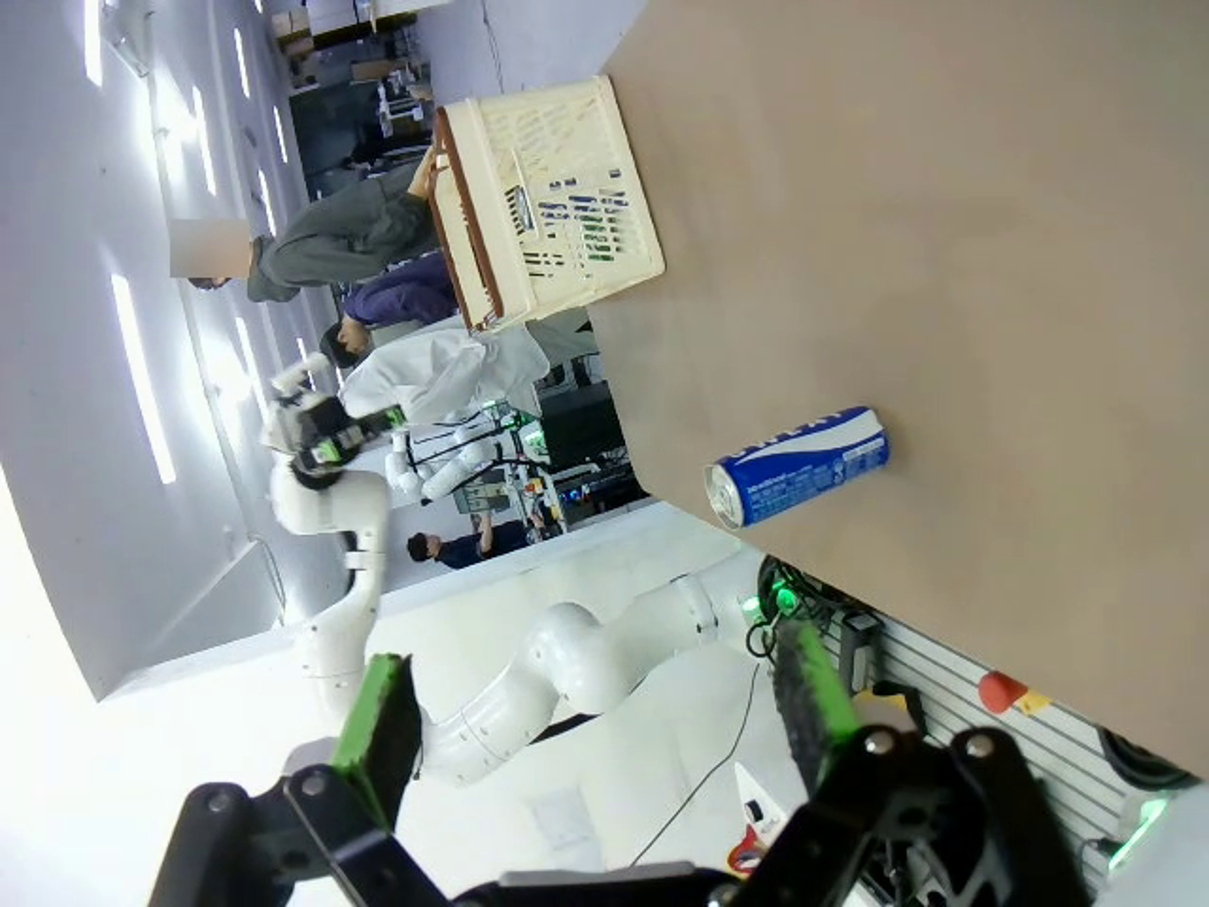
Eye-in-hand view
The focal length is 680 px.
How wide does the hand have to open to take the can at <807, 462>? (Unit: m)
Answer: Around 0.05 metres across.
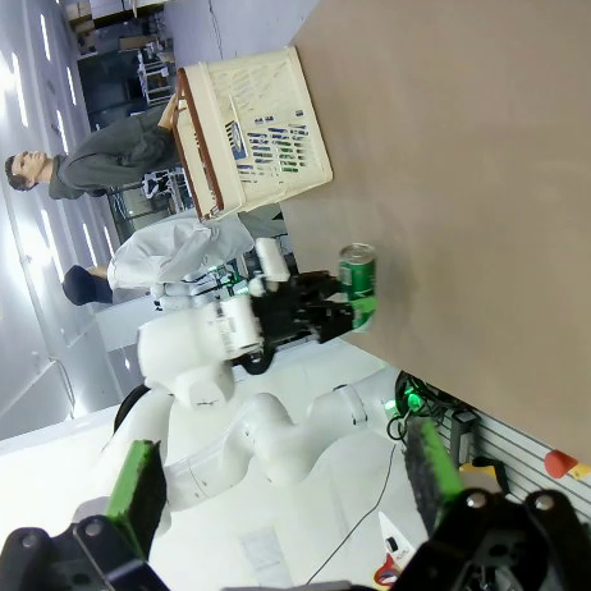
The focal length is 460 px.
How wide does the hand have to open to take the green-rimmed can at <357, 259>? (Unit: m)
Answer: Around 0.05 metres across.
